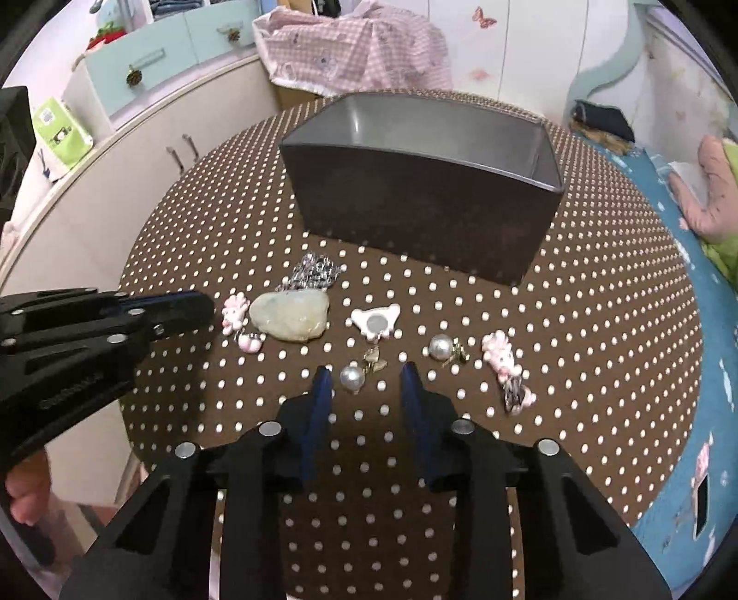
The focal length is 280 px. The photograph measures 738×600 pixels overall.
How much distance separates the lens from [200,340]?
0.15 meters

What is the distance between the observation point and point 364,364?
0.443 feet

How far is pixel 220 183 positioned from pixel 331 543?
306 mm

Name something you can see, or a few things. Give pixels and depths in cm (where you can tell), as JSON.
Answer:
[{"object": "white charm", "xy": [375, 321], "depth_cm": 13.9}, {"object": "pale jade pendant", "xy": [291, 316], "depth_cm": 14.2}, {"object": "open dark box", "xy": [415, 217], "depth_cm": 13.8}, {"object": "silver chain", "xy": [316, 273]}]

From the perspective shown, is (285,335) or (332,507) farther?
(285,335)

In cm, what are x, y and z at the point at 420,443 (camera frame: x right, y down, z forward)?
(1.7, 4.1, 7.7)

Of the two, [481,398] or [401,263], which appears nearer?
[481,398]

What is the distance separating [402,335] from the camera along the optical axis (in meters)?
0.14

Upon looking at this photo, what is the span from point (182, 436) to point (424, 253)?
0.17 m

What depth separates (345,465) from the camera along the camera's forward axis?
0.11m

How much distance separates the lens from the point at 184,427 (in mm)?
124

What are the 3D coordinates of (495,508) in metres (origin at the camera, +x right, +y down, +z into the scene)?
(0.029, 0.044, 0.046)

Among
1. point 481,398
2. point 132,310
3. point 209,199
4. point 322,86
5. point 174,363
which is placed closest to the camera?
point 132,310

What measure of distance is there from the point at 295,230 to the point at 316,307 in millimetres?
75

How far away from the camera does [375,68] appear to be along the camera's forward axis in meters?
0.65

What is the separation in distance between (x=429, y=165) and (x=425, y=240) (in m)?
0.05

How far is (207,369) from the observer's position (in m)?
0.14

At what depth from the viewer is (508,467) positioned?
0.199 feet
